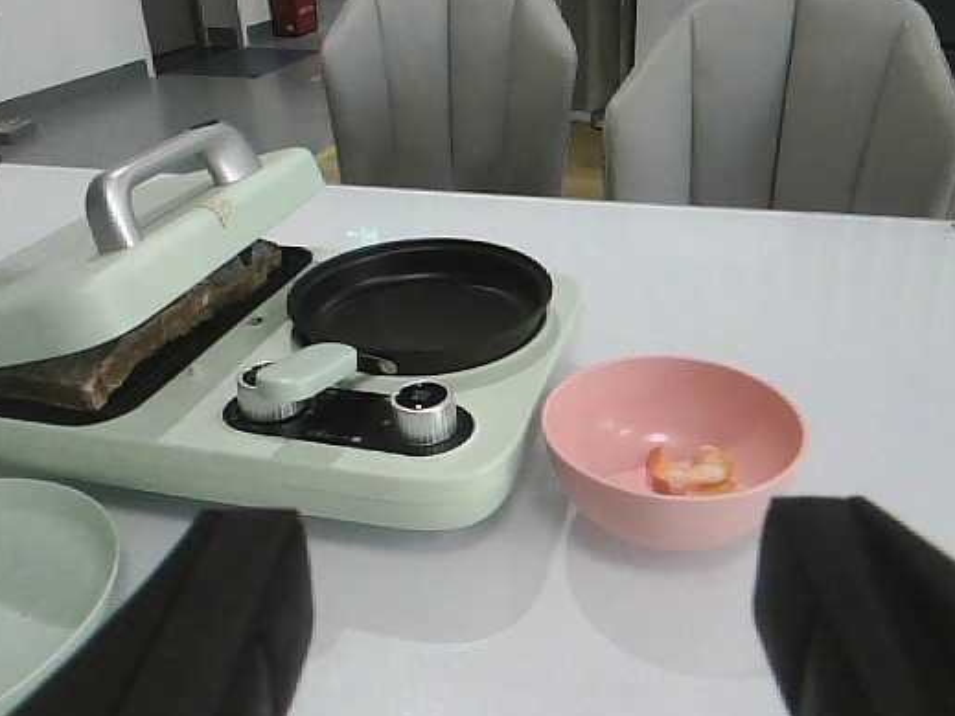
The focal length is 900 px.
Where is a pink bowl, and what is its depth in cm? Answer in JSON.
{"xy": [617, 409], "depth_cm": 50.9}
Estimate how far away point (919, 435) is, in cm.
54.9
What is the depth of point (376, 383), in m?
0.498
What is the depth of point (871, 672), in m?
0.078
